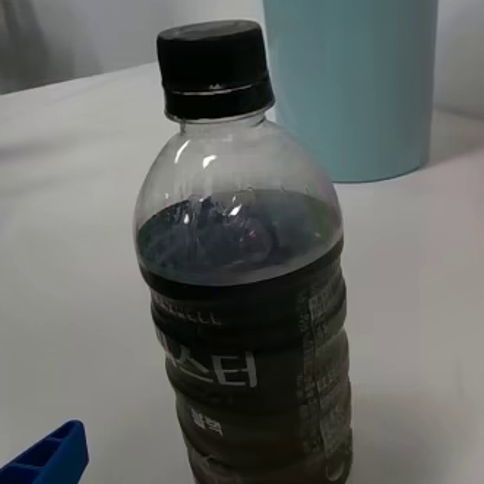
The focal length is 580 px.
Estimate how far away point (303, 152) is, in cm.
18.1
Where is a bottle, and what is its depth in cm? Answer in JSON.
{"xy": [243, 294], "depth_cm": 16.5}
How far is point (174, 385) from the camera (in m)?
0.197
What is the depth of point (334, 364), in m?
0.199
